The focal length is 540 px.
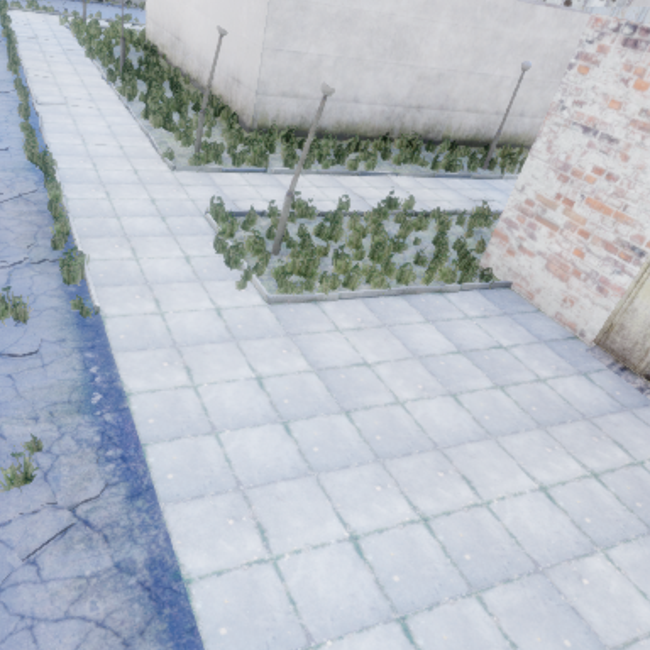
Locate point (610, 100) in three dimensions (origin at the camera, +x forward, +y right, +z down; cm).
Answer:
(1111, 498, -389)

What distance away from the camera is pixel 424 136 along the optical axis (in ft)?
76.0

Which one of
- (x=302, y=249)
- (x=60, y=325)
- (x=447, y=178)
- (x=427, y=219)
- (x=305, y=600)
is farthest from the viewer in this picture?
(x=447, y=178)

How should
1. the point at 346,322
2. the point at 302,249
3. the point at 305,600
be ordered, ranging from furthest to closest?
the point at 302,249
the point at 346,322
the point at 305,600

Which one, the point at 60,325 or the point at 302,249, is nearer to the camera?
the point at 60,325

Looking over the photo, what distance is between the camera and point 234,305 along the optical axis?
32.3 feet

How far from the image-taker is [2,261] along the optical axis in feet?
30.6

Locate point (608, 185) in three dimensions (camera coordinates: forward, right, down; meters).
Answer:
(11.15, 5.07, -2.44)

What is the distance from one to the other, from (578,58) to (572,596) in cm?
982

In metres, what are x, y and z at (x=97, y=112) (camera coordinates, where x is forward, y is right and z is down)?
(18.36, -7.74, -7.03)

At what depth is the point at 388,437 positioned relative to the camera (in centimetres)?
772

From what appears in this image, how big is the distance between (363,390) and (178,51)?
23.3m

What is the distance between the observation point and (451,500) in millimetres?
6969

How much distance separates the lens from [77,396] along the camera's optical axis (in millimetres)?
6912

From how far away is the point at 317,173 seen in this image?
56.8 ft

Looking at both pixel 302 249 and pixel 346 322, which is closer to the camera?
pixel 346 322

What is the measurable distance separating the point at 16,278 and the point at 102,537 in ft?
18.7

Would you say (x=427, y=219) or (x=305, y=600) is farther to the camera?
(x=427, y=219)

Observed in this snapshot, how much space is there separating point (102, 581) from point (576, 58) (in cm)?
1215

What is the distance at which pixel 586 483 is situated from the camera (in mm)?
7884

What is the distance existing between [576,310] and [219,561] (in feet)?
30.1

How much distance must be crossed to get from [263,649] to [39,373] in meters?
4.83

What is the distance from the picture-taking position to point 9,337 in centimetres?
755
